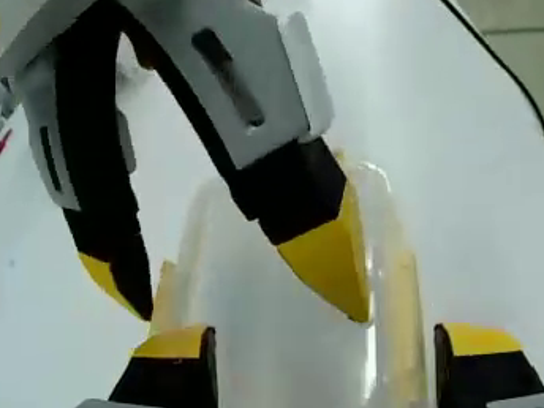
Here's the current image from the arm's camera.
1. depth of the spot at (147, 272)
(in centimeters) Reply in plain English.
The spot at (147, 272) appears at a camera distance of 14.4 cm.
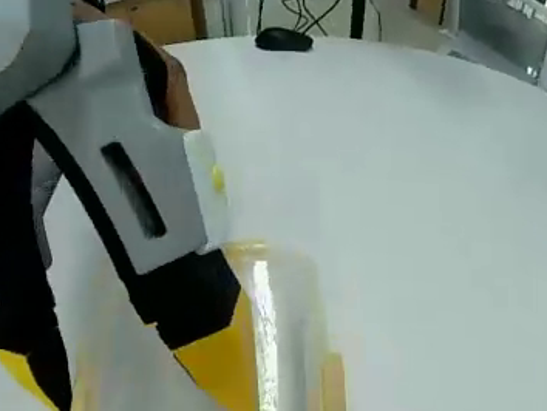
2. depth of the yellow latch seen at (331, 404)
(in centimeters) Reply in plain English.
The yellow latch seen at (331, 404) appears at a camera distance of 17.0 cm.
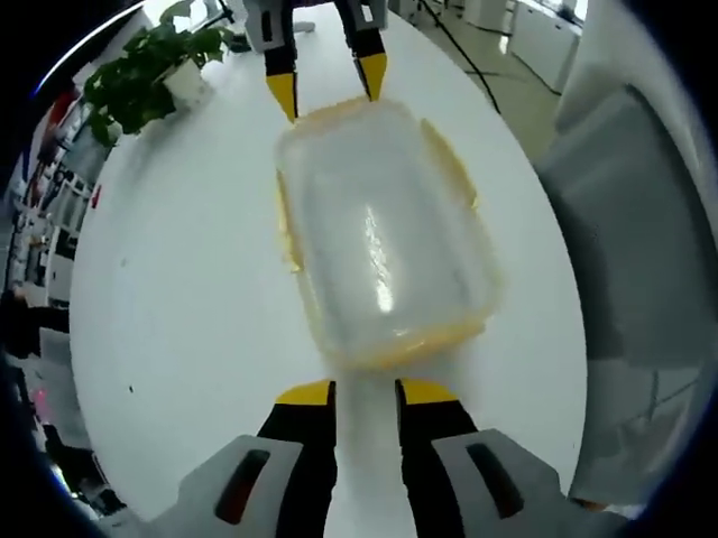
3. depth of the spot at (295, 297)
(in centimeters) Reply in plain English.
The spot at (295, 297) appears at a camera distance of 19.9 cm.
